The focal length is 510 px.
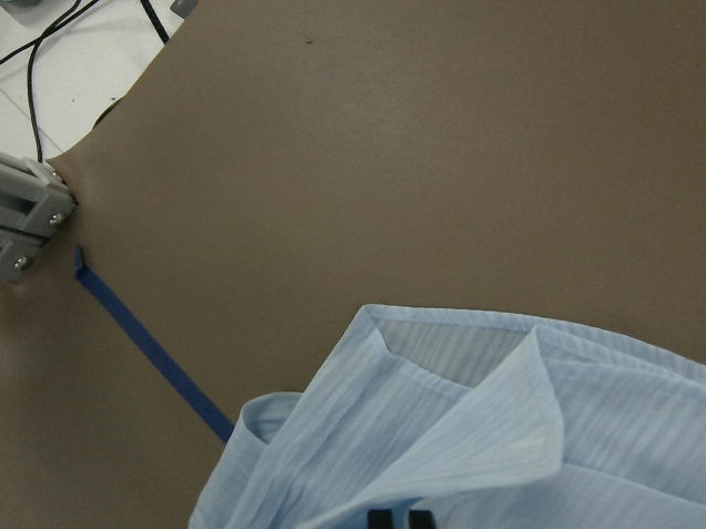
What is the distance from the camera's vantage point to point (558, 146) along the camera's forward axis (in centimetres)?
24.4

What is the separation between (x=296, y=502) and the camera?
243mm

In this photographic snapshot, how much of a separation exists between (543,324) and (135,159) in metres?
0.24

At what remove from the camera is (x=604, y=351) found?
22.1cm

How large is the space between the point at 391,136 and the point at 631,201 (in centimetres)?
11.8

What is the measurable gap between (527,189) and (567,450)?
0.12 m

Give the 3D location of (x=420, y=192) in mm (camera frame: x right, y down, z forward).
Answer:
(34, -36, 258)

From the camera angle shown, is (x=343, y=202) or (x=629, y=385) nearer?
(x=629, y=385)

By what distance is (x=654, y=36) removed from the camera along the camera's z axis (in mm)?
241

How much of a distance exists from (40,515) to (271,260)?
192 millimetres

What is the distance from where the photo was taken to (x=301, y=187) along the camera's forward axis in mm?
275

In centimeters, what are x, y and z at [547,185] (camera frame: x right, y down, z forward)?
(9.2, -3.7, 24.2)

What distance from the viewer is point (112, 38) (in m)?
0.46

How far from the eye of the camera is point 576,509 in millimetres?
209

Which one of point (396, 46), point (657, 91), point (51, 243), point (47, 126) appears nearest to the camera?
point (657, 91)

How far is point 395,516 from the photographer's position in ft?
0.61

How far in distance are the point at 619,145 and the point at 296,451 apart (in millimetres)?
209

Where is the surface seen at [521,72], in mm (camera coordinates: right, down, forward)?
(84, -96, 255)

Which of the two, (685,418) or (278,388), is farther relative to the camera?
(278,388)

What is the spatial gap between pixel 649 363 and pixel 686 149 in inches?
3.85

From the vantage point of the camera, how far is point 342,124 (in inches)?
10.83

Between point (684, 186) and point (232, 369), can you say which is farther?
point (232, 369)

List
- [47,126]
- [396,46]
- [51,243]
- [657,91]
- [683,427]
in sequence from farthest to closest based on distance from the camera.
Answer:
[47,126], [51,243], [396,46], [657,91], [683,427]
